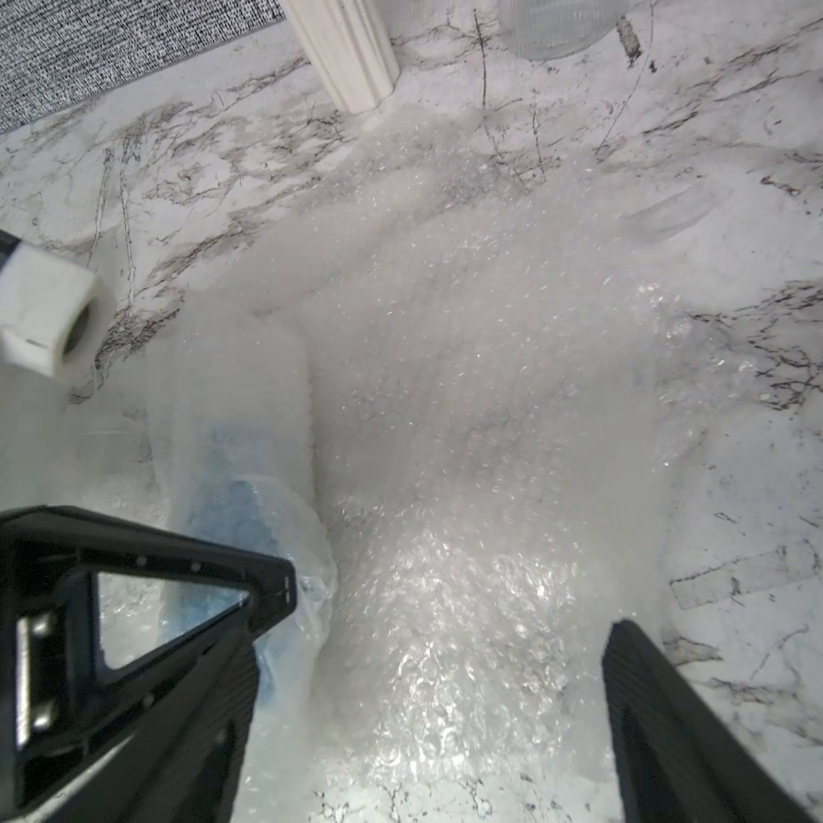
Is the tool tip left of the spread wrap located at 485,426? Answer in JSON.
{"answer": true}

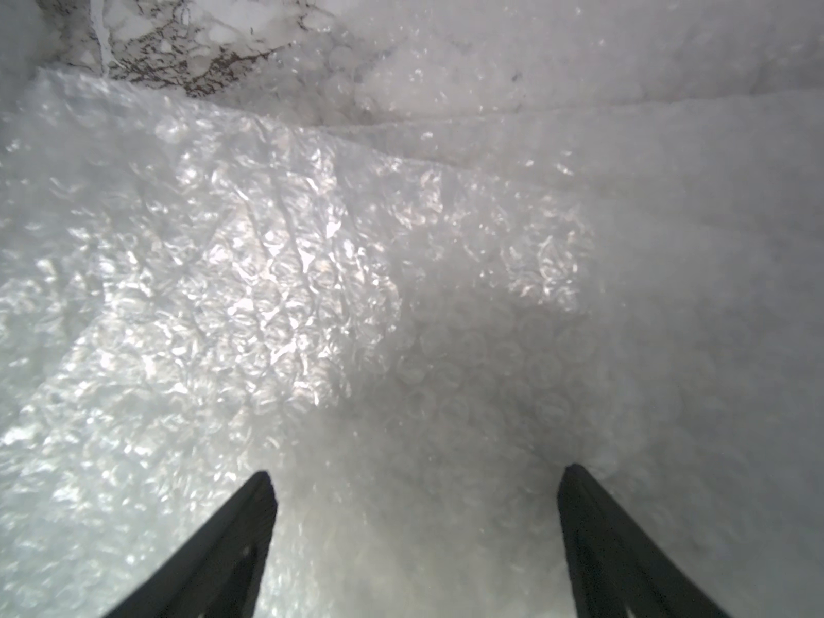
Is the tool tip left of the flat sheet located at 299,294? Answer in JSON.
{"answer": false}

